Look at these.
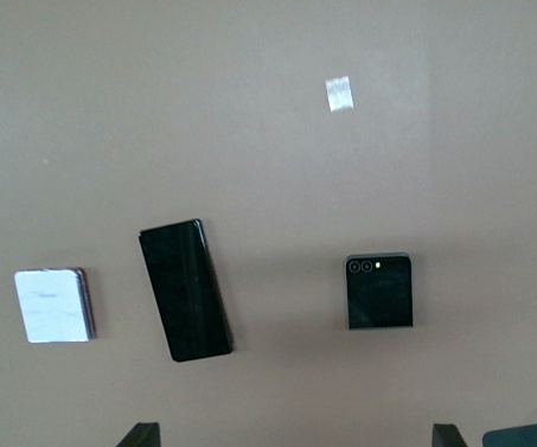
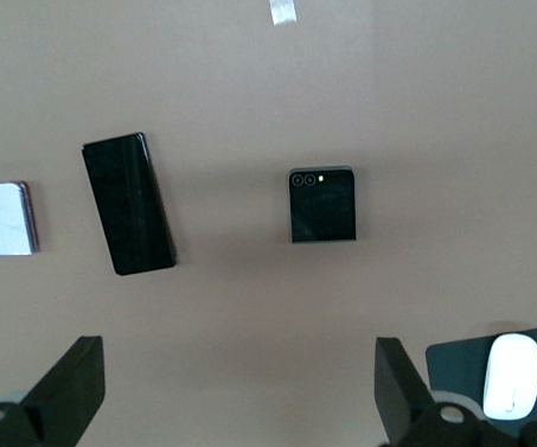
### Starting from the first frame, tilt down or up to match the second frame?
Down

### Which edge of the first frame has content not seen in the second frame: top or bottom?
Top

